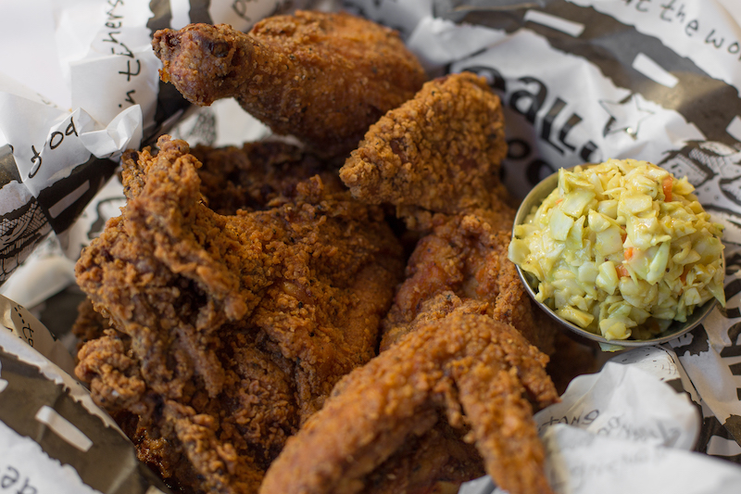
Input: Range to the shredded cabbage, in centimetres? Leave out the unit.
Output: 21.5
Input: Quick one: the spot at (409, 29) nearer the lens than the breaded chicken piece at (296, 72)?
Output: no
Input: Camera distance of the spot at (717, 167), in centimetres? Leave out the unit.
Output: 25.9
